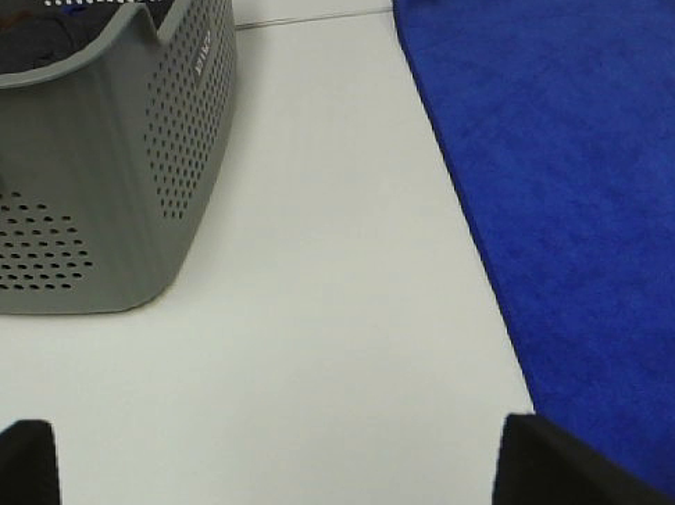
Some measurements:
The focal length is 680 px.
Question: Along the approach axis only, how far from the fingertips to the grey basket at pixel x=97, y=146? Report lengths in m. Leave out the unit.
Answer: 0.267

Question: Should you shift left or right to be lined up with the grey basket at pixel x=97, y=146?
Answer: left

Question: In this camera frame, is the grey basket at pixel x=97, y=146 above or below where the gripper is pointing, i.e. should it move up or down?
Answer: up

